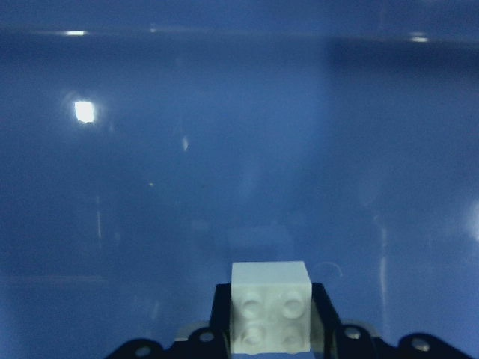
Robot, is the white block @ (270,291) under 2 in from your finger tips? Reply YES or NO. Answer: YES
